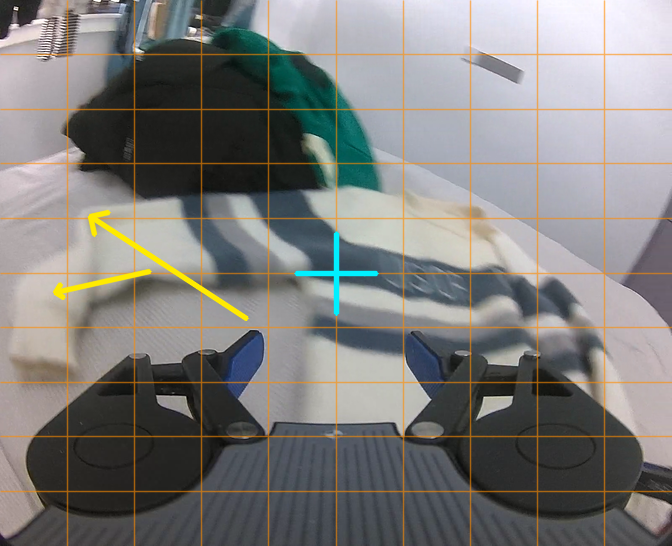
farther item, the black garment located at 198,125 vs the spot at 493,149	The spot at 493,149
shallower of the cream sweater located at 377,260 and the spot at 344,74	The cream sweater located at 377,260
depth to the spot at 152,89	38.6 cm
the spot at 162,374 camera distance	8.6 cm
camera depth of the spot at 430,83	142.3 cm
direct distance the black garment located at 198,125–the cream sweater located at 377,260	34.0 cm
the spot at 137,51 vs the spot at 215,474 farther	The spot at 137,51
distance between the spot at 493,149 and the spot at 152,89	158.2 cm
